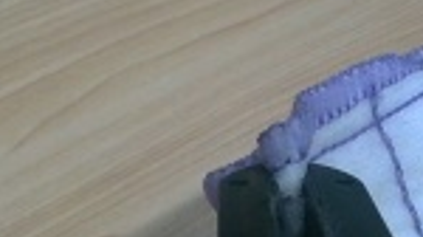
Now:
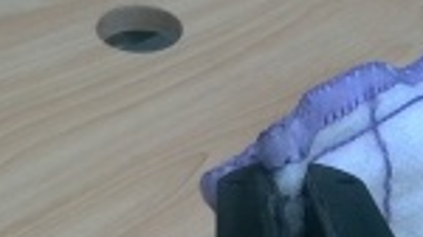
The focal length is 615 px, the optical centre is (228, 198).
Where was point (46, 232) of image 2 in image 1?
[143, 193]
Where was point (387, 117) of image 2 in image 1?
moved
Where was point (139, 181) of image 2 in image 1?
[263, 127]
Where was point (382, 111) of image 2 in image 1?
moved
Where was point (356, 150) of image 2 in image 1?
moved
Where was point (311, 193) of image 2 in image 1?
on the gripper
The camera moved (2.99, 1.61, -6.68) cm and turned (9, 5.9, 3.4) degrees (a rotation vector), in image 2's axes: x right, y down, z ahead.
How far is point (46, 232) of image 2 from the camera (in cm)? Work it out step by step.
Same point in image 1: (143, 193)
Lens distortion: small
With the camera's turn undone = (143, 193) rotated by (-9, -5.9, -3.4) degrees = (79, 298)
Disparity in y = 298 − 232 = 66 px
Pixels from centre = 298 − 198 = 100 px
Depth = (focal length × move down − pixels from centre × move ahead) ÷ disparity = (615 × 1.61 − 100 × (-6.68)) ÷ 66 = (990.15 − (-668)) ÷ 66 = 1658.15 ÷ 66 = 25.1 cm
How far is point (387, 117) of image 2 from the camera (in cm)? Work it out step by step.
Same point in image 1: it moved, so can't triangulate
Depth ≈ 11.0 cm
